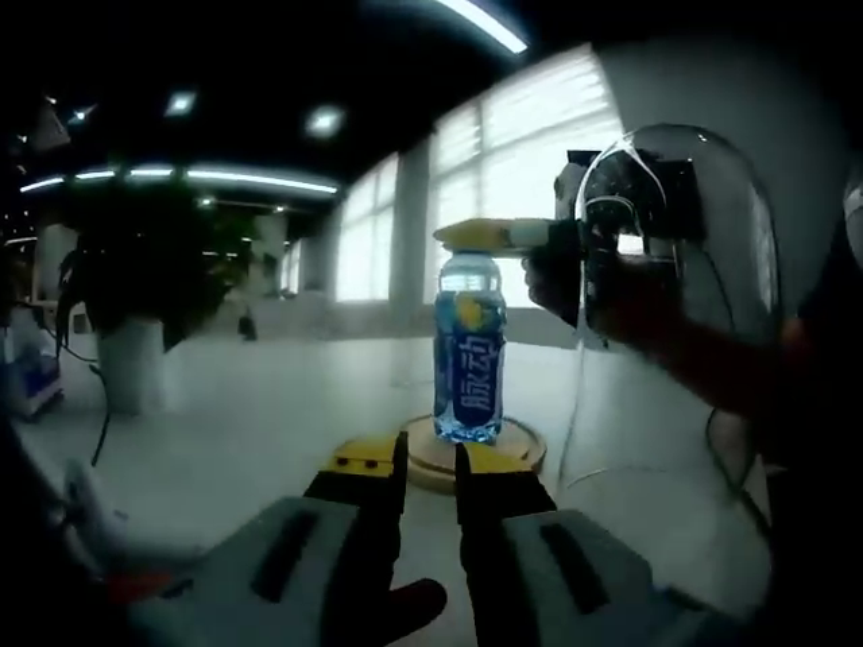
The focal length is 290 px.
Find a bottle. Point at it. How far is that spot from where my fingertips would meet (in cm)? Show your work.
Where the fingertips would meet: at (431, 422), depth: about 12.4 cm
Bottle: at (468, 303), depth: about 24.9 cm
Ahead = object depth - fingertip depth = 24.9 - 12.4 = 12.5 cm
Right of the fingertips: about 3.0 cm
Down from the fingertips: about -5.8 cm
Distance = sqrt(ahead^2 + right^2 + down^2) = sqrt(12.5^2 + 3.0^2 + (-5.8)^2) = 14.1 cm
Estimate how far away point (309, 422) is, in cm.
32.3
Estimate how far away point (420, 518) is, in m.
0.17
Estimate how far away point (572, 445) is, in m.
0.28
